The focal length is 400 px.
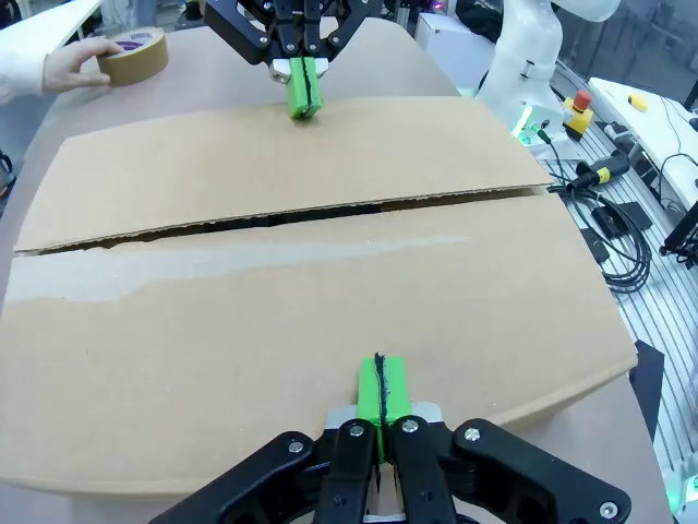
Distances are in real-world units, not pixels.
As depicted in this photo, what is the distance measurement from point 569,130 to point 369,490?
2.883ft

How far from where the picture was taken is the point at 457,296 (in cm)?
18.2

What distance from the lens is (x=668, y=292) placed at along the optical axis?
1.734 ft

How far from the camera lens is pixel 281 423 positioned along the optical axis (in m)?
0.143

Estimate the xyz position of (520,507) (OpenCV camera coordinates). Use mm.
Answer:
(43, 59, 78)

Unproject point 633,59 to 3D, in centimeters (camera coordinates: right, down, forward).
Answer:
(203.5, -147.1, 199.3)

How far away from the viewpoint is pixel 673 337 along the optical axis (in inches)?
18.79

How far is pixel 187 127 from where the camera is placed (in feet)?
0.806

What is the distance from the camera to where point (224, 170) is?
21.6 cm

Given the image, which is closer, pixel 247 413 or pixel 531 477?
pixel 531 477

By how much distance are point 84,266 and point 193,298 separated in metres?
0.065

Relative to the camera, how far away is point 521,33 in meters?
0.528

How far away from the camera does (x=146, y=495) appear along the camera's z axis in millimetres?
124

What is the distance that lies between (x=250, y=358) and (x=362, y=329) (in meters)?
0.049

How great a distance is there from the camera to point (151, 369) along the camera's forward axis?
149mm

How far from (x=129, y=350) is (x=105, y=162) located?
138mm

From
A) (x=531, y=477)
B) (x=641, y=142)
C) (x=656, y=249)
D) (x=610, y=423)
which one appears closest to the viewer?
(x=531, y=477)

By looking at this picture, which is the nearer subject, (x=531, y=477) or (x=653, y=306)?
(x=531, y=477)

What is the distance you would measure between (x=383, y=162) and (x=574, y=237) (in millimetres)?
126

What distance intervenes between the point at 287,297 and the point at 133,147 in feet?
0.515

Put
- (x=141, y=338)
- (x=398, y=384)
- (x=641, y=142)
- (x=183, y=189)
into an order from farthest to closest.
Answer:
(x=641, y=142)
(x=183, y=189)
(x=141, y=338)
(x=398, y=384)

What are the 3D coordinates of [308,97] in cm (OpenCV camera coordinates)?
(-2.5, -11.0, 24.1)

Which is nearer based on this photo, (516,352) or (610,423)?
(516,352)
